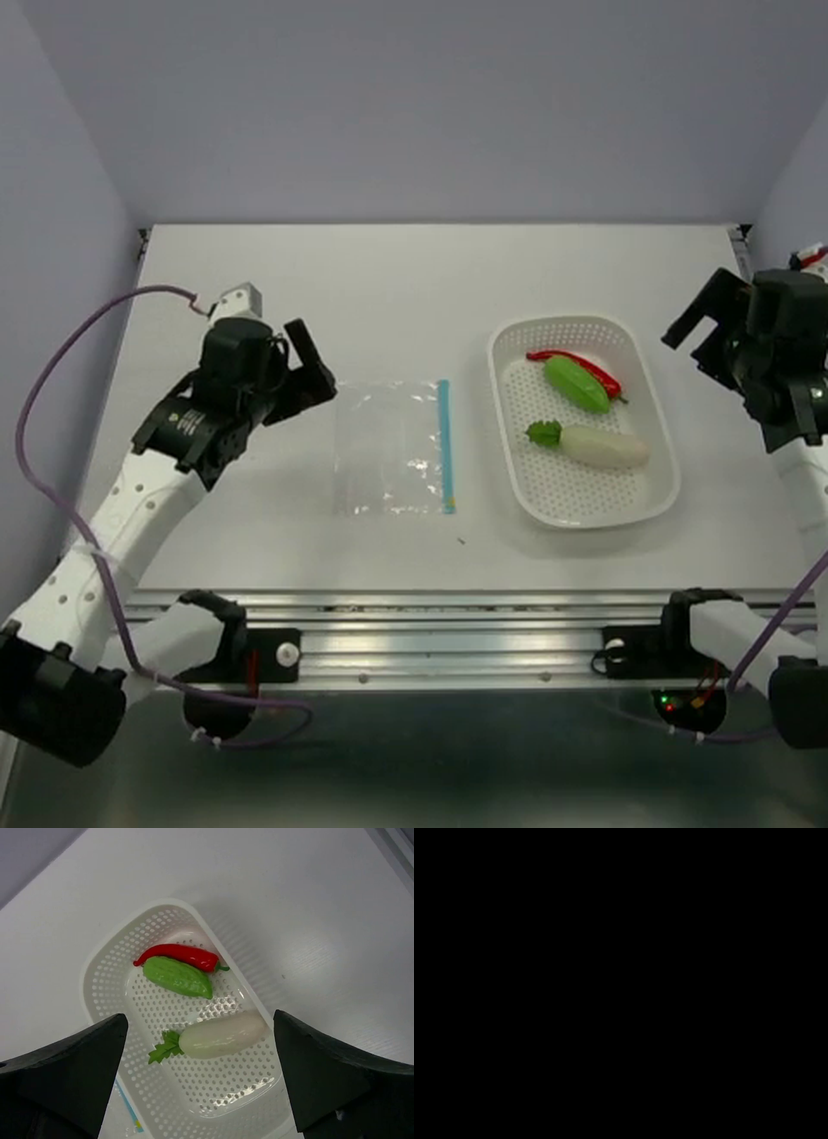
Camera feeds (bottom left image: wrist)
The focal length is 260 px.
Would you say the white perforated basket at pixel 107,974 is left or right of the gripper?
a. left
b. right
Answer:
a.
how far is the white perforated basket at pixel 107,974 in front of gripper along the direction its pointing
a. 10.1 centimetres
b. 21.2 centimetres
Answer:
b.
